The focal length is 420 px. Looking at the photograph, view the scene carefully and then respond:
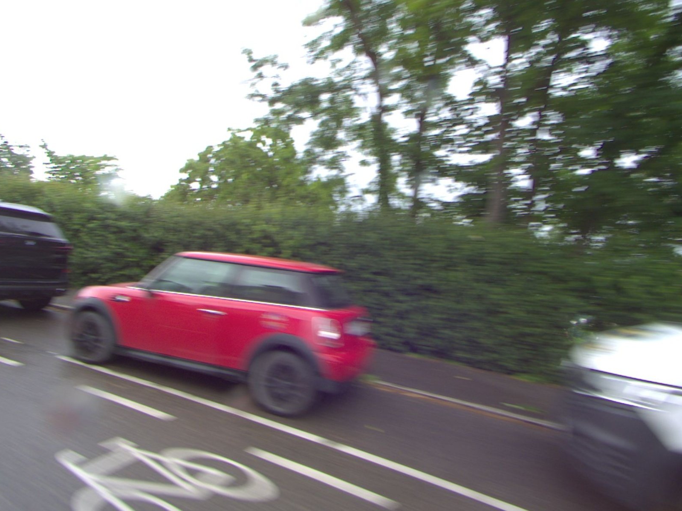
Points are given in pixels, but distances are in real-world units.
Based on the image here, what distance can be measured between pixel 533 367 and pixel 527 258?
162 cm

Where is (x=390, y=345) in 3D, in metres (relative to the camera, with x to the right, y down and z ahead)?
(0.89, 1.56, 7.59)

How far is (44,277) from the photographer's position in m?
6.41

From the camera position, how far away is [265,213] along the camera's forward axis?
8.86 m

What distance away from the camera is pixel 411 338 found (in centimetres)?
734

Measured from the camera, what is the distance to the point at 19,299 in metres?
7.25

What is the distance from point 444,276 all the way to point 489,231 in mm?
1345

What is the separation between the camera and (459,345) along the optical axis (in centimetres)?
703

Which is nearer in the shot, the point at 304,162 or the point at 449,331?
the point at 449,331

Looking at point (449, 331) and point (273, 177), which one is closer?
point (449, 331)

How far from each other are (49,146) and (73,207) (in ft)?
28.1

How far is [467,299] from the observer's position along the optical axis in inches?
268

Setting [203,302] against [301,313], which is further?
[203,302]

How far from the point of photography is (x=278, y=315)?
4.02 m

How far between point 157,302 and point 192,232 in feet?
15.6

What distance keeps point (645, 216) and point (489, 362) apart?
3.16 m

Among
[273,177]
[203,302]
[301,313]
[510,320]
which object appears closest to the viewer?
[301,313]

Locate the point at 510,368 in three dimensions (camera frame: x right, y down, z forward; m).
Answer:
(2.69, 1.72, 6.74)

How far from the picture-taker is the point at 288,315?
3.98m

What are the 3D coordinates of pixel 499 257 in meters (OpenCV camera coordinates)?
(2.49, 0.04, 6.71)

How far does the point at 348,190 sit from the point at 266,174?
10146mm

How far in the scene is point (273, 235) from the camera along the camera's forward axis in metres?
8.28

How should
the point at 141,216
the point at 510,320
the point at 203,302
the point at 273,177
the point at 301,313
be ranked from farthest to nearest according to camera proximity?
the point at 273,177 → the point at 141,216 → the point at 510,320 → the point at 203,302 → the point at 301,313
